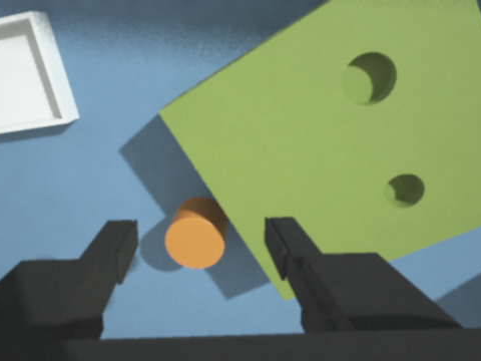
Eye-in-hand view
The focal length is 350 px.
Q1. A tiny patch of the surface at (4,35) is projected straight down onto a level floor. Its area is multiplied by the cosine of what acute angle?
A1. 0°

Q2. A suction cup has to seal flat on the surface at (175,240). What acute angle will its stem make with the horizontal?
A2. 90°

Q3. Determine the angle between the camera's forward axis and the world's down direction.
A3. 23°

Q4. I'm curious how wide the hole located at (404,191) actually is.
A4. 2.5 cm

